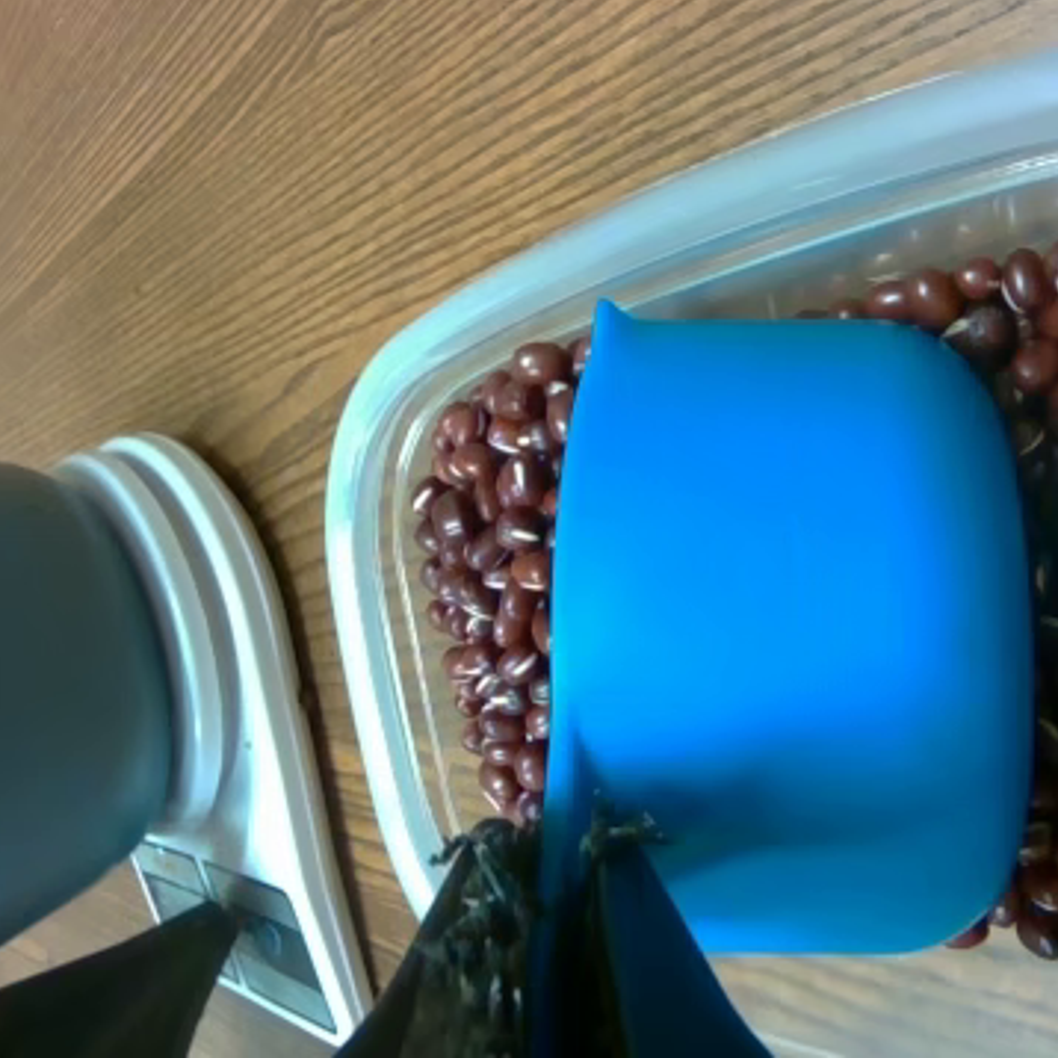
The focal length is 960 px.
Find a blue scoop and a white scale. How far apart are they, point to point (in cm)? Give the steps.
Blue scoop: at (790, 601), depth: about 8.9 cm
White scale: at (240, 849), depth: about 33.6 cm
Gap across the image: about 17.6 cm
Depth gap = 33.6 - 8.9 = 24.7 cm
Total distance = sqrt(gap across the image^2 + depth gap^2) = sqrt(17.6^2 + 24.7^2) = 30.3 cm
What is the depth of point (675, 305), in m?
0.125
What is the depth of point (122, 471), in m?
0.321
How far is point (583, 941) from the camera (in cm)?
7.5
